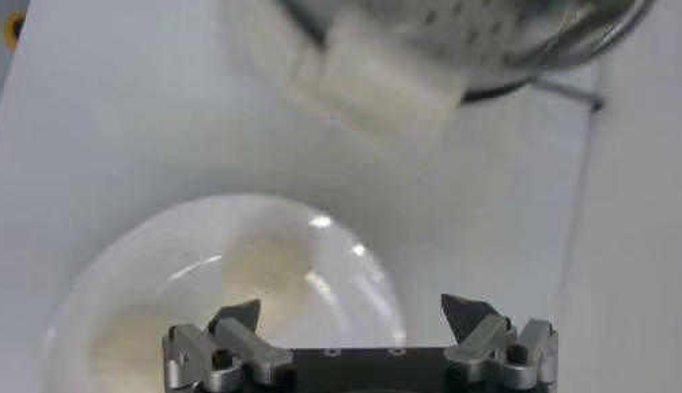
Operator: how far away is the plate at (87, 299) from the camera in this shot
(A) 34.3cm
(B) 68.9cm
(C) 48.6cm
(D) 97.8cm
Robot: (A) 34.3cm
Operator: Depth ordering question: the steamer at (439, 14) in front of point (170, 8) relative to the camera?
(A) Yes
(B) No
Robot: (A) Yes
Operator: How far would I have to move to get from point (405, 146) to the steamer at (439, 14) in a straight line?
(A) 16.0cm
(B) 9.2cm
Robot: (A) 16.0cm
